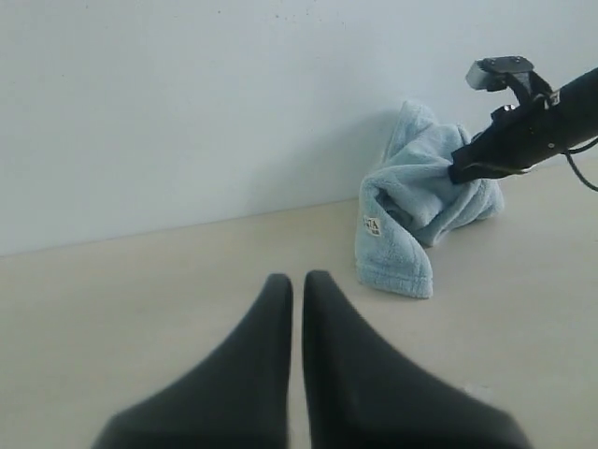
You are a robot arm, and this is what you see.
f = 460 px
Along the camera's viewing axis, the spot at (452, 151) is 558 millimeters out.
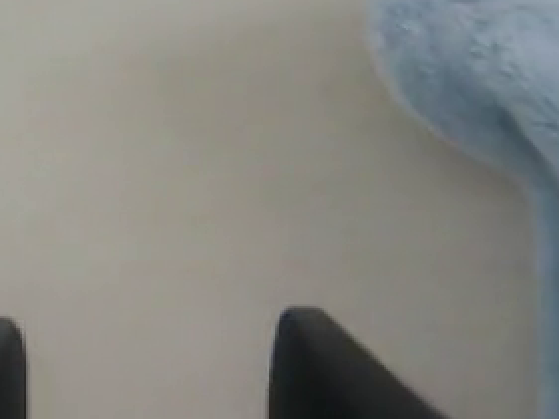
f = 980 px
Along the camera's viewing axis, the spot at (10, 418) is 105 millimeters out.
